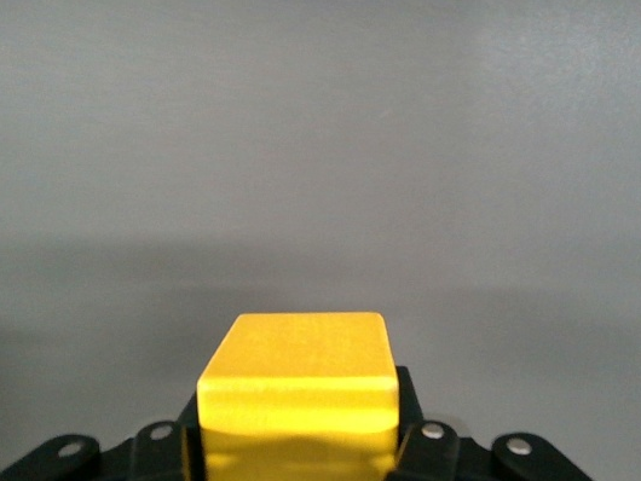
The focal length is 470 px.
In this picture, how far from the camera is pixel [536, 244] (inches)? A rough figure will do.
Roughly 13 in from the viewpoint.

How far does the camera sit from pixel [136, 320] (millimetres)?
Looks like 353 mm.

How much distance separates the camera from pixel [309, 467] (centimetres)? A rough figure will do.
12 cm, roughly.

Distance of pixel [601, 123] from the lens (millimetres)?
About 298 mm.

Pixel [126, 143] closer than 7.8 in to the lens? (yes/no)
no

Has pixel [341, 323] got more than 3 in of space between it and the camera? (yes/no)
yes

